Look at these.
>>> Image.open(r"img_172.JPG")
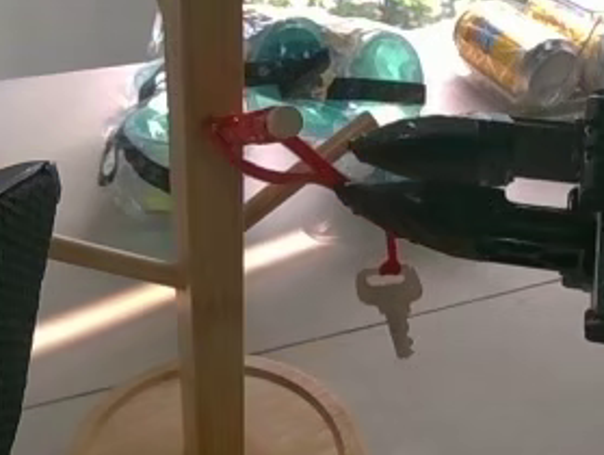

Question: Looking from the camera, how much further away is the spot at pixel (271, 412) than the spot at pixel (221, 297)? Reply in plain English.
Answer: Looks like 0.068m.

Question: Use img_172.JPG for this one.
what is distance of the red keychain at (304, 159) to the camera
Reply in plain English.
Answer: Maybe 0.261m.

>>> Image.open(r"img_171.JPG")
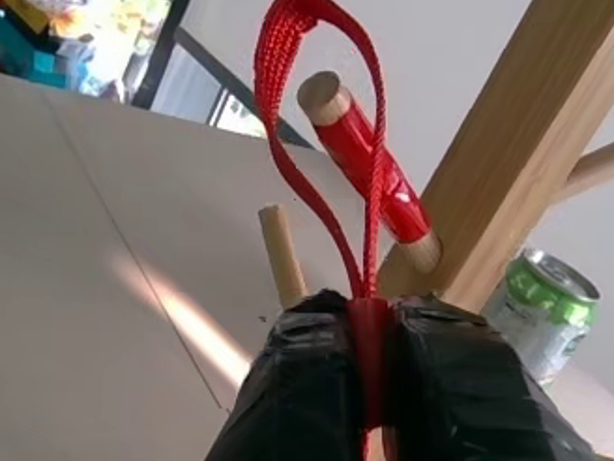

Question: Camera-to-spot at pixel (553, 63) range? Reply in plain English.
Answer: The camera is 0.163m from the spot at pixel (553, 63).

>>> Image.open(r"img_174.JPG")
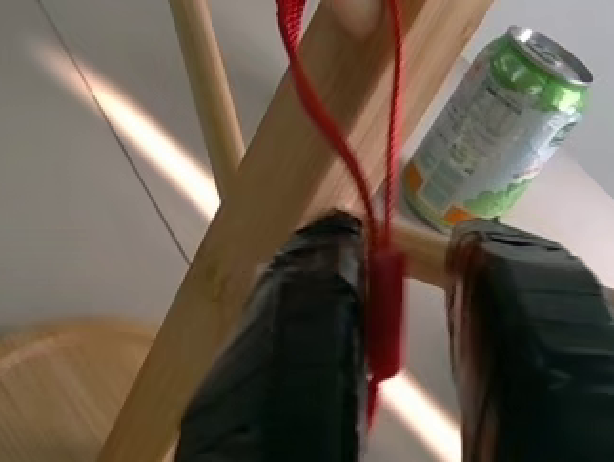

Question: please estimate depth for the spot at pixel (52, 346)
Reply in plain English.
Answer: Roughly 0.228m.

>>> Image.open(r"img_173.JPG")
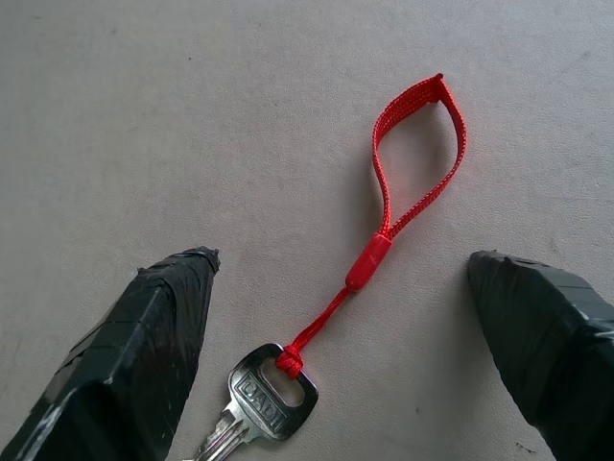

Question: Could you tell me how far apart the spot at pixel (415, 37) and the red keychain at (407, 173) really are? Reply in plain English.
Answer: That's roughly 0.050m.

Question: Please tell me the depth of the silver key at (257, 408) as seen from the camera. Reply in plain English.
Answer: Looks like 0.098m.

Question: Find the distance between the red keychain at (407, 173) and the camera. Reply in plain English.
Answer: Roughly 0.114m from the viewpoint.

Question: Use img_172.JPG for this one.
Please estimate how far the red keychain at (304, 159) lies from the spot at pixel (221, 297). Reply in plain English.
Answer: Looks like 0.069m.

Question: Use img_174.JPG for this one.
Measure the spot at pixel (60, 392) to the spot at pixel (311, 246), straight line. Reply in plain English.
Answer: 0.154m or so.

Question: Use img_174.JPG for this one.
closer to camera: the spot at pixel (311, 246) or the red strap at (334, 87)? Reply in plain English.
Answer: Looks like the spot at pixel (311, 246).

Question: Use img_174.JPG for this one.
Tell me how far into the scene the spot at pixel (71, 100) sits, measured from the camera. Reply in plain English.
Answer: The camera is 0.339m from the spot at pixel (71, 100).

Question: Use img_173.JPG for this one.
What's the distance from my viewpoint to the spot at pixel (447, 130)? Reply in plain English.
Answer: It's roughly 0.116m from the lens.

